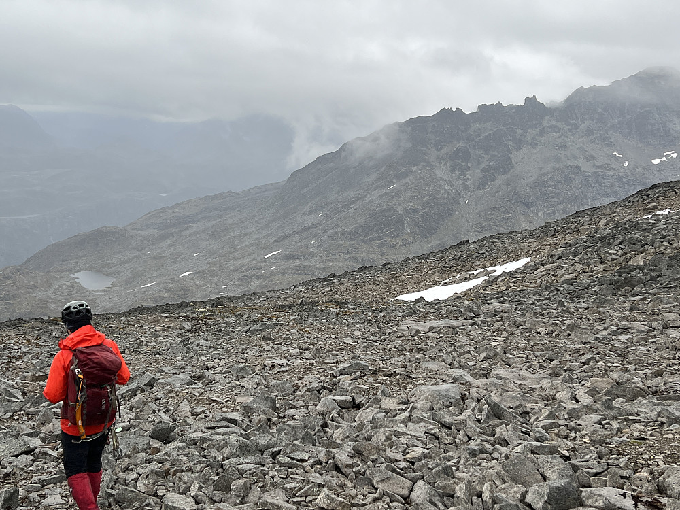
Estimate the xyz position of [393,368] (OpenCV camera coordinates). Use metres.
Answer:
(1.28, 2.73, 11.20)

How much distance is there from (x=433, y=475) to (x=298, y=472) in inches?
71.3

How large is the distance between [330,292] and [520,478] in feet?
97.2

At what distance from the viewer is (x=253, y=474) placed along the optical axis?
245 inches

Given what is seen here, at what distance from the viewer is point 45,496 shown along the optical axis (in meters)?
6.18

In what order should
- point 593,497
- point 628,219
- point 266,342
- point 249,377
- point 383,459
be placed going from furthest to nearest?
1. point 628,219
2. point 266,342
3. point 249,377
4. point 383,459
5. point 593,497

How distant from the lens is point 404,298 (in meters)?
29.4

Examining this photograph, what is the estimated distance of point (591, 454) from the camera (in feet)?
19.8

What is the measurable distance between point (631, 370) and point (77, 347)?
10345mm

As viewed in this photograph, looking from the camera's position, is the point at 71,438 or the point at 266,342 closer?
the point at 71,438

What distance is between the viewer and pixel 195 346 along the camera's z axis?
1534 centimetres

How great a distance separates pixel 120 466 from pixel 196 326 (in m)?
13.1

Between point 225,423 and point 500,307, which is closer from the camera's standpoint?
point 225,423

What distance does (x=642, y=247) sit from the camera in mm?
23625

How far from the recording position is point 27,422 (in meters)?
8.96

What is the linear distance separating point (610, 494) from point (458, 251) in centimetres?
3543

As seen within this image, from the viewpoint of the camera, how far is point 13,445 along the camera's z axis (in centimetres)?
738

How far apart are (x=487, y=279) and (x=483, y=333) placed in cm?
1387

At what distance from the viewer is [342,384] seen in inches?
386

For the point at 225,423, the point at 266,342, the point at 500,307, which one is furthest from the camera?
the point at 500,307

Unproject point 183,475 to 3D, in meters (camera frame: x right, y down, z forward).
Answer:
(-2.13, 3.00, 6.35)

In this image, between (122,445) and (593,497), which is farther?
(122,445)

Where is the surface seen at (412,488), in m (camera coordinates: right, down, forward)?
(0.89, 2.86, 5.72)
